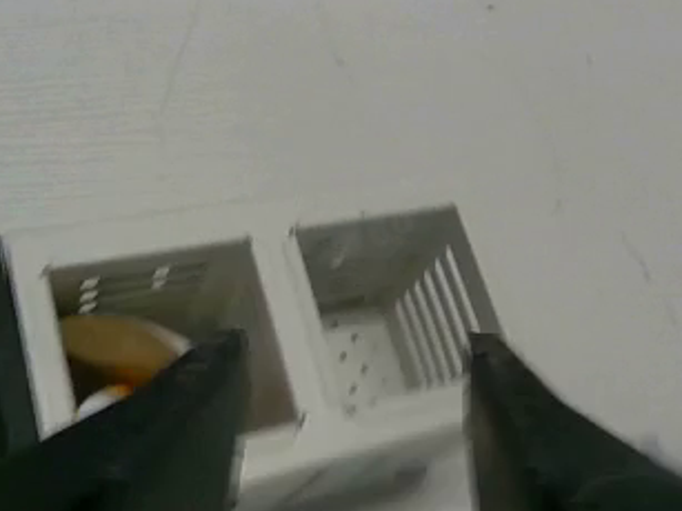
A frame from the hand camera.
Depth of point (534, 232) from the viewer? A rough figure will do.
about 54 cm

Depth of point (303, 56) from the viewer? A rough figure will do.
about 54 cm

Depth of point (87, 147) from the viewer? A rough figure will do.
about 47 cm

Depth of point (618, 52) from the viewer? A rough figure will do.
about 63 cm

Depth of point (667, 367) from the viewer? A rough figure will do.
about 53 cm

